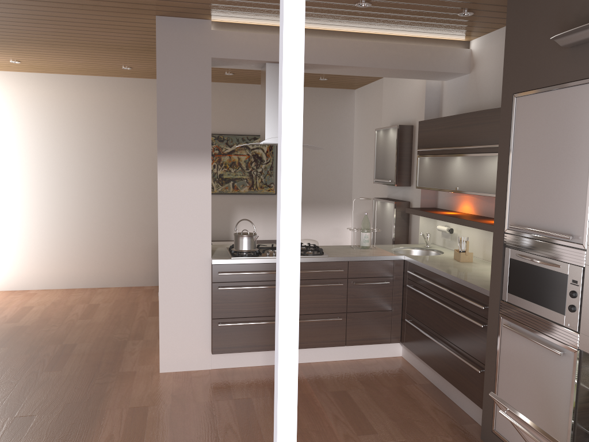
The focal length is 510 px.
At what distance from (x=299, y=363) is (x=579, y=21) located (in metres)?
3.11

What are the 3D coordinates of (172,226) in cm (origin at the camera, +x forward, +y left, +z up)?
(390, 93, -4)

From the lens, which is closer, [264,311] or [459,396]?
[459,396]

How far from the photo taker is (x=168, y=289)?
3948 millimetres

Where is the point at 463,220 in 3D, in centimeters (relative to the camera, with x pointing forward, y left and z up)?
(385, -127, 0)

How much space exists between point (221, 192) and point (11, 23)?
10.9 ft

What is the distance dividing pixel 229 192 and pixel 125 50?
2469mm

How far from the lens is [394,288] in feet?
14.0

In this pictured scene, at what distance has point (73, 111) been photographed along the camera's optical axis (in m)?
6.37

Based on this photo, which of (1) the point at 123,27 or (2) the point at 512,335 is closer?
(2) the point at 512,335

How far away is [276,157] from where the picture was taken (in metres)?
6.96

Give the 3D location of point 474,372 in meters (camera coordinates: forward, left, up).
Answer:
(3.25, -1.15, -0.97)

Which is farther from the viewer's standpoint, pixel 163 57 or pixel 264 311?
pixel 264 311

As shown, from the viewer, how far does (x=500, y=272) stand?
115 inches

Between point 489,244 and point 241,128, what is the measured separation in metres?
3.87

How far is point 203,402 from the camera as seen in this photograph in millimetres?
3520

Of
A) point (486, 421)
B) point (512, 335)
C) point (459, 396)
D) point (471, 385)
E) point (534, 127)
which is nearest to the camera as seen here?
point (534, 127)

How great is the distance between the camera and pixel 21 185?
6.33m

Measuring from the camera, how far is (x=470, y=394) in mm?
3296

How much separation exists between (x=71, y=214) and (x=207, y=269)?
3340 millimetres

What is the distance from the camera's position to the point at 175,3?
3.42 metres

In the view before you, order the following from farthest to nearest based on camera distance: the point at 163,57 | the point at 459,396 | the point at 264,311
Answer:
the point at 264,311
the point at 163,57
the point at 459,396

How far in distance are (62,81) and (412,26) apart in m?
4.49
